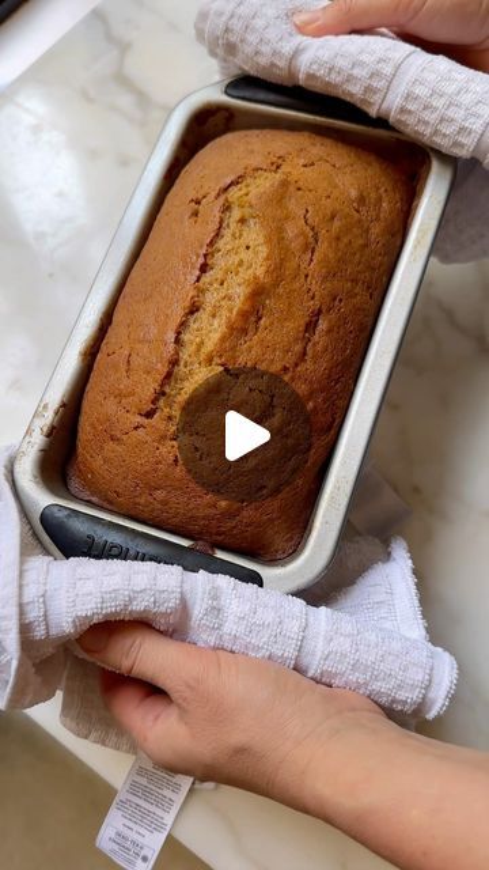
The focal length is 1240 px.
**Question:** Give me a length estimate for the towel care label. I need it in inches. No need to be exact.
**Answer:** roughly 2 inches

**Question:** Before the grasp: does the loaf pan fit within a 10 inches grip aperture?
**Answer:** yes

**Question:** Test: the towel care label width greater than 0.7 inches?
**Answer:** yes

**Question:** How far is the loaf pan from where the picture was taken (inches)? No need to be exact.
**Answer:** roughly 24 inches

